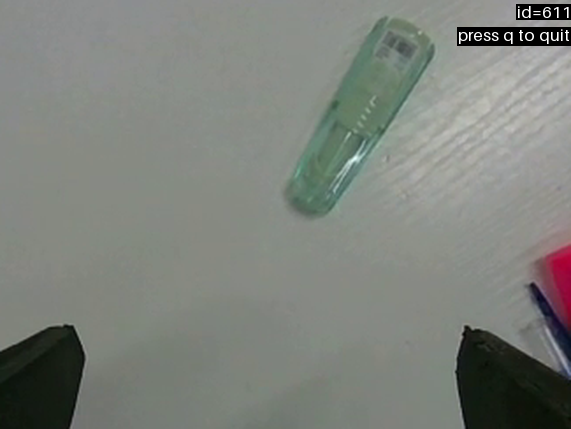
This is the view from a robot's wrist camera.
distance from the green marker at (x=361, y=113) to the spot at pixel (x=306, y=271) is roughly 0.069 m
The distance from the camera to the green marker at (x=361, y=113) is 0.280 m.
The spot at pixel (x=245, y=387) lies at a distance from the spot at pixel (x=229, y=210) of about 0.076 m.
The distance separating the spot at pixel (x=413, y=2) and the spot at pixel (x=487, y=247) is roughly 0.107 m.
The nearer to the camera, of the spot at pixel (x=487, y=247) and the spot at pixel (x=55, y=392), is the spot at pixel (x=55, y=392).
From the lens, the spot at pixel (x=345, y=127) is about 0.281 m away.
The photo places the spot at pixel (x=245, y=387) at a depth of 0.291 m.
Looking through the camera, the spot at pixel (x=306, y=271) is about 0.291 m away.
